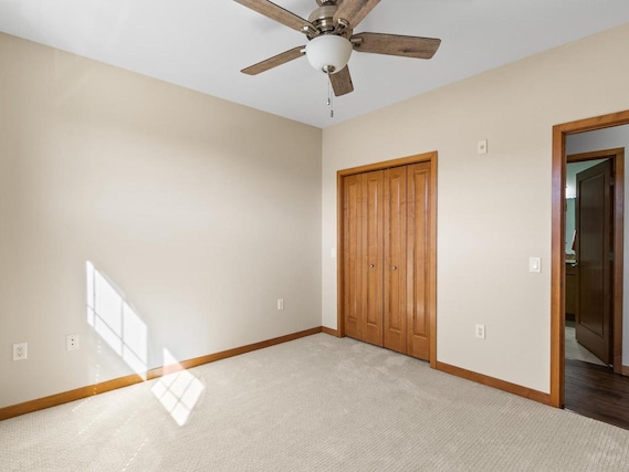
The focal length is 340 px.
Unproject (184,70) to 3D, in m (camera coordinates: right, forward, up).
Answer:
(-1.08, 2.81, 1.38)

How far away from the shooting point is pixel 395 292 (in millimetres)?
3634

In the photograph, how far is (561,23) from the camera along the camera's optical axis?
86.1 inches

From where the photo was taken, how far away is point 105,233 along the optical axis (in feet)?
8.88

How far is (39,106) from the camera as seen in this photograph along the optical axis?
7.97 ft

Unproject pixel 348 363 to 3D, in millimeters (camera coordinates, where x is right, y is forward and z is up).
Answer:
(335, 3313, -1241)

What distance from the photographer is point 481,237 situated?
2.90 meters

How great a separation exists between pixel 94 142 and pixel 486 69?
3.22 m

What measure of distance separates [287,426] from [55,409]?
168 cm

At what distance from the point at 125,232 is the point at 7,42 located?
4.86 ft

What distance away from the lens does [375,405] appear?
2.49 m

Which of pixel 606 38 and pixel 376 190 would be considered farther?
pixel 376 190

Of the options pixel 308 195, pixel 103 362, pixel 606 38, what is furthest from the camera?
pixel 308 195

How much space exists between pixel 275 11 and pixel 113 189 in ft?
6.52

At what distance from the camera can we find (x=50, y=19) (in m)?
2.17

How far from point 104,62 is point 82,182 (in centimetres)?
98

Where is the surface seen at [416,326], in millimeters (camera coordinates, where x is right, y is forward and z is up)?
(1028, 3429, -916)

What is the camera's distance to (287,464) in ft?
6.09

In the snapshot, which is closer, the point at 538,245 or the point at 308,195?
the point at 538,245

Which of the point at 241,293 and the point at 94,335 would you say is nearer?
the point at 94,335

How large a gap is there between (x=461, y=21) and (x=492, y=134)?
1007 mm

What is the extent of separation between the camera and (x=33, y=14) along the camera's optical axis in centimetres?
212

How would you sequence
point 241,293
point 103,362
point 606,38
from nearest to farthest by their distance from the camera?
point 606,38 < point 103,362 < point 241,293
